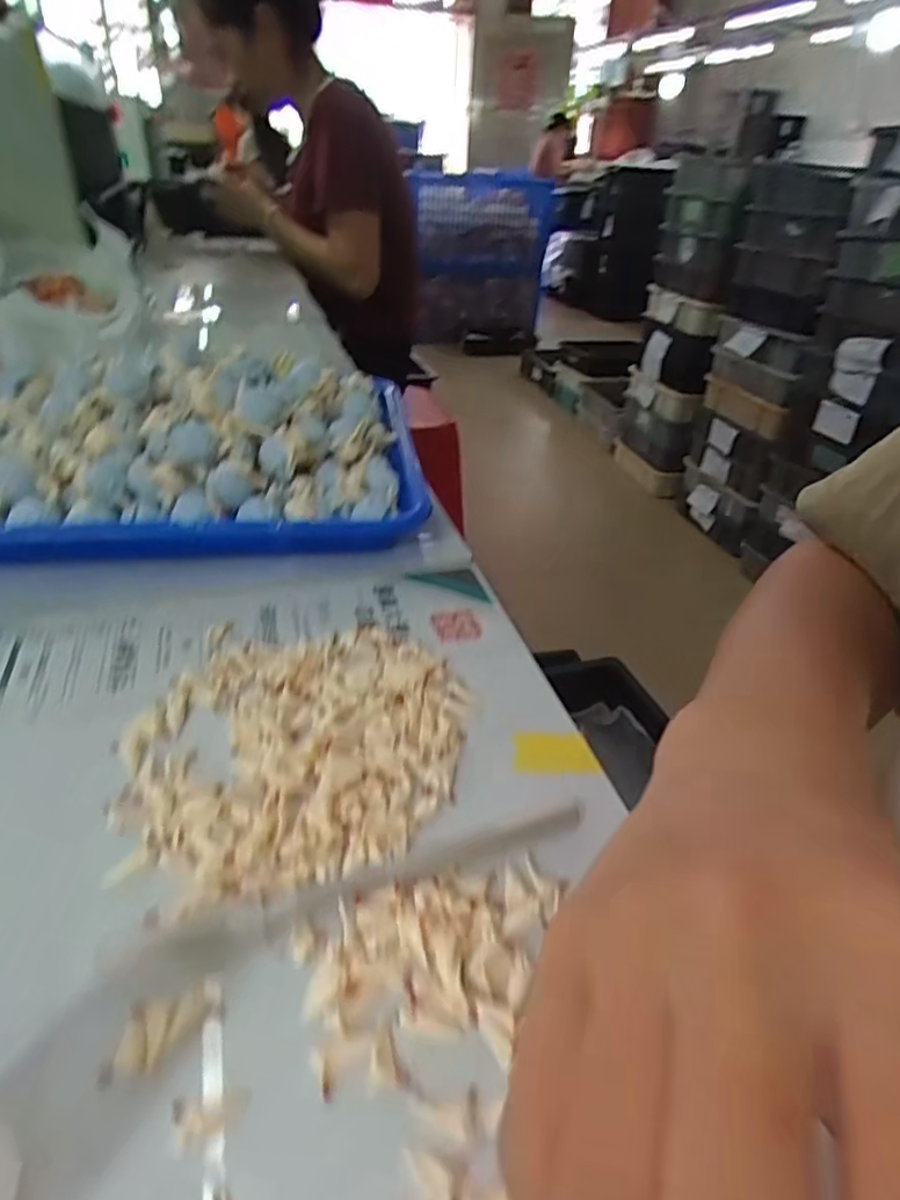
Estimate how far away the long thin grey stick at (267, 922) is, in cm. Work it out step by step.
Edge pixels: (107, 964), (569, 831)
True span ~ 15.0 cm
Span in the image = sqrt((569 - 107)**2 + (964 - 831)**2) = 481 px
Focal length ~ 650 px
Distance = focal length * true span / span in the image = 650 * 15.0 / 481 = 20.3 cm
